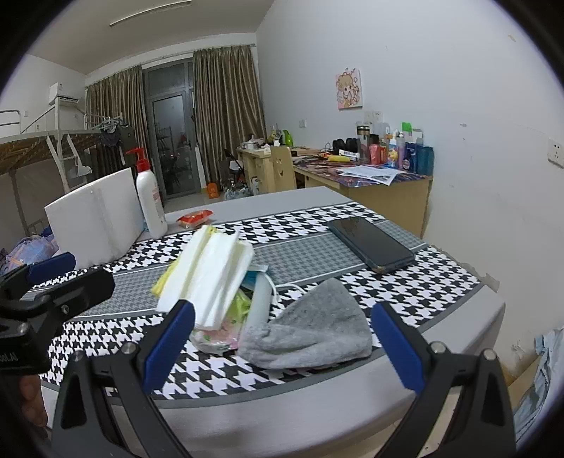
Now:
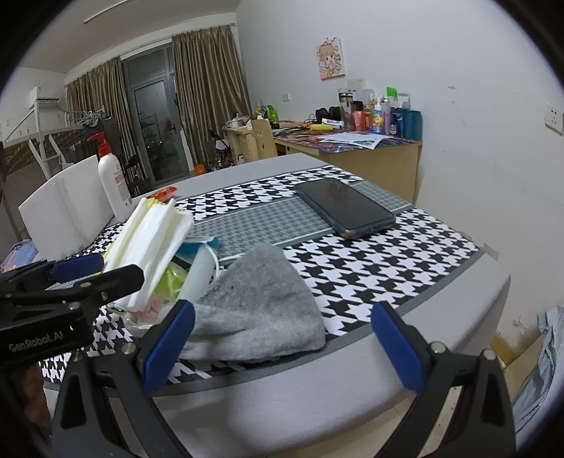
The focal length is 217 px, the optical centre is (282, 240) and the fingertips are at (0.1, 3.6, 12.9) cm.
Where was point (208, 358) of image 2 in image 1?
[289, 366]
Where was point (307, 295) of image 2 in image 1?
[362, 317]
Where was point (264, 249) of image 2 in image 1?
[333, 283]
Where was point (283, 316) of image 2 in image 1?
[344, 332]
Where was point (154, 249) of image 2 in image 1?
[224, 276]
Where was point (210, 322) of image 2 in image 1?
[291, 338]
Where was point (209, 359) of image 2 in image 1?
[288, 367]
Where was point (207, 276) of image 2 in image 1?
[267, 301]
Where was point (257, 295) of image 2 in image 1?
[326, 317]
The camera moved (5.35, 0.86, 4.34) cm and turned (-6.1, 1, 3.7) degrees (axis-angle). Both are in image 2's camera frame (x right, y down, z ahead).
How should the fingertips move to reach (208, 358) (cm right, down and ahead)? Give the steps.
Match in image 1: (289, 366)
Lens distortion: too large to triangulate
Depth by eye ≈ 11.4 cm
Right of the camera ≈ -4.6 cm
Down from the camera ≈ 7.3 cm
From the fingertips = (right, down, depth) - fingertips = (-4.6, 7.3, 11.4) - (0.1, 3.6, 12.9) = (-4.7, 3.7, -1.5) cm
Would closing now pinch that exact spot? no
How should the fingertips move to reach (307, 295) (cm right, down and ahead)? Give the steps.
Match in image 1: (362, 317)
Lens distortion: too large to triangulate
Depth by eye ≈ 13.2 cm
Right of the camera ≈ 1.6 cm
Down from the camera ≈ 3.5 cm
From the fingertips = (right, down, depth) - fingertips = (1.6, 3.5, 13.2) - (0.1, 3.6, 12.9) = (1.5, -0.1, 0.3) cm
Would closing now pinch that exact spot? yes
